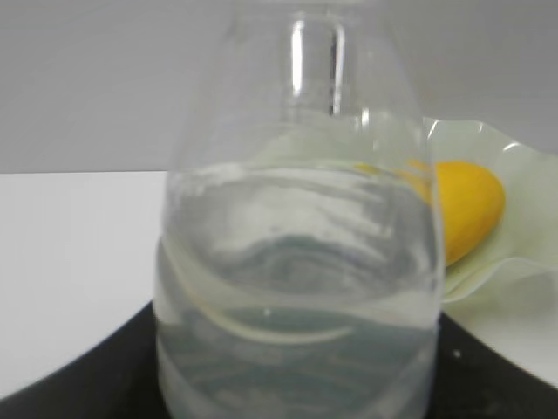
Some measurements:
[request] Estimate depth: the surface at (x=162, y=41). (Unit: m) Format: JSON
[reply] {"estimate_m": 0.316}
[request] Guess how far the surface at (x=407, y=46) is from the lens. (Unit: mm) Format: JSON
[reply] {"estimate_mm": 348}
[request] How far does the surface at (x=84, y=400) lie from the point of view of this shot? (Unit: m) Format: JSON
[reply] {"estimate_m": 0.065}
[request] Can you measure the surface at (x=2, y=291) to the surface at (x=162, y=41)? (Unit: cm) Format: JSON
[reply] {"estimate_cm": 20.5}
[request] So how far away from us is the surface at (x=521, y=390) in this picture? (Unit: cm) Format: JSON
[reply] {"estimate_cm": 6.8}
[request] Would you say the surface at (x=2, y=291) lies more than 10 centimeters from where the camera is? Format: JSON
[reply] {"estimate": true}
